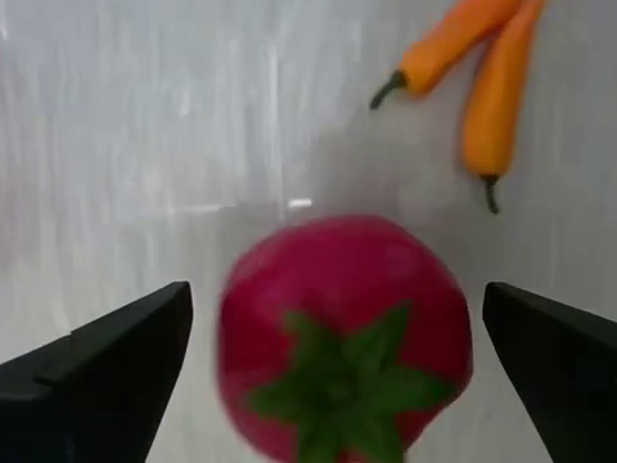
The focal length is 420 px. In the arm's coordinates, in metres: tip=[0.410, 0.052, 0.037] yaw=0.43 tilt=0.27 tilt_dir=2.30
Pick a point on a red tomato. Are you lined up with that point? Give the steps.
Red tomato: pixel (345, 340)
Spot straight below the gripper: (341, 308)
Error right in the image ≈ 0.000 m
Error up in the image ≈ -0.001 m
Image right, in the arm's axes = (cos(yaw), sin(yaw)) = (cos(0.43), sin(0.43)) = (0.909, 0.417)
Image up, in the arm's axes = (-sin(yaw), cos(yaw)) = (-0.417, 0.909)
Move = error right · image right + error up · image up = 0.000 · (0.909, 0.417) + (-0.001) · (-0.417, 0.909) = (0.000, -0.001) m
Goal = tip + move = (0.410, 0.052) + (0.000, -0.001) = (0.410, 0.051) m
Distance to move = √(0.000² + (-0.001)²) = 0.001 m
Lined up (within 0.02 m)? 0.001 < 0.02, so yes
